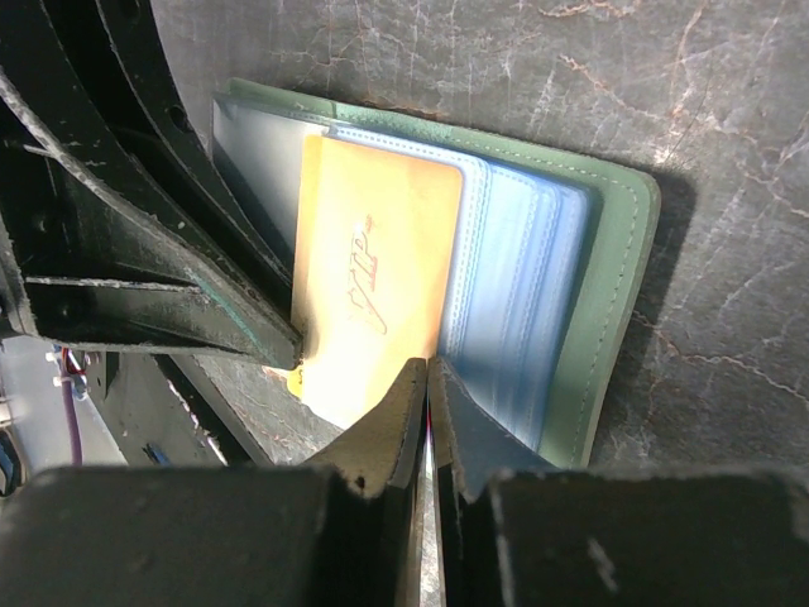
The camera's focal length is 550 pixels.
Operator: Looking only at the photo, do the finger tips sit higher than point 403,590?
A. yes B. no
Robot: A.
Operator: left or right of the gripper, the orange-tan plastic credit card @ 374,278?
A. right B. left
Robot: B.
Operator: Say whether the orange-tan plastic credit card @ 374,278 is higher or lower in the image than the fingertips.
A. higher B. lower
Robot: A.
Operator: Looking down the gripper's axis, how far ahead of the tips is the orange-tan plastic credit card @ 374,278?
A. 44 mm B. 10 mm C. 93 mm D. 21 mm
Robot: D.
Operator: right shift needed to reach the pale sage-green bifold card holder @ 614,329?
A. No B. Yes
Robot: B.
